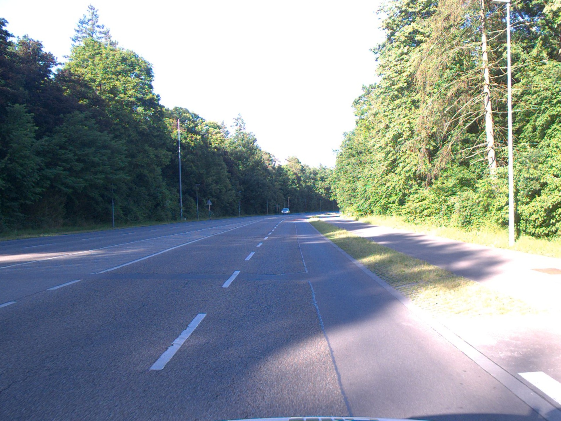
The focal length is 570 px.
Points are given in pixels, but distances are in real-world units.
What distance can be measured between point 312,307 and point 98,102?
50.6 m

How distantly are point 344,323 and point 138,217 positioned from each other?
190ft

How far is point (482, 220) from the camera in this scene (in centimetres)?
2698

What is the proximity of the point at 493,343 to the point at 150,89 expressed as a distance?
59.6 metres

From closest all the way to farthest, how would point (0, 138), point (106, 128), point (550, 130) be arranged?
point (550, 130) → point (0, 138) → point (106, 128)

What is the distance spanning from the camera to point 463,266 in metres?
14.7

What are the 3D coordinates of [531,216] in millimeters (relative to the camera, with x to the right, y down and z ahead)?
(9173, 229, 20355)

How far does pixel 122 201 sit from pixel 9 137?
21.3 metres

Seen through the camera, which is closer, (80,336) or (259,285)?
(80,336)

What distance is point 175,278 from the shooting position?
12.8 m

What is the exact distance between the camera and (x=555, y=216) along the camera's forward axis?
1896 centimetres

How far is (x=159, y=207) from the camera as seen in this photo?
72.0m

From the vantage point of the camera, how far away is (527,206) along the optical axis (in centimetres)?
2025

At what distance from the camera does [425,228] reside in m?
35.5

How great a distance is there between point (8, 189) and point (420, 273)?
32769 mm

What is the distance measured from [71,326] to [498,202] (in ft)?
63.7

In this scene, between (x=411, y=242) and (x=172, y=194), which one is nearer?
(x=411, y=242)

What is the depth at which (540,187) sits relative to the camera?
19.9m

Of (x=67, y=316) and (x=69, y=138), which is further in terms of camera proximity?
(x=69, y=138)

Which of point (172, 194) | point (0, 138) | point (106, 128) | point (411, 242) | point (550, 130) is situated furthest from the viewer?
point (172, 194)

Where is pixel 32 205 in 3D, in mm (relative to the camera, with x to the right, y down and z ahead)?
(-18450, -331, 42989)

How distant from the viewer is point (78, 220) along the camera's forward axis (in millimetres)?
49364

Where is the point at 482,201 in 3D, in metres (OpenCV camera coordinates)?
(9.51, -0.39, 26.30)
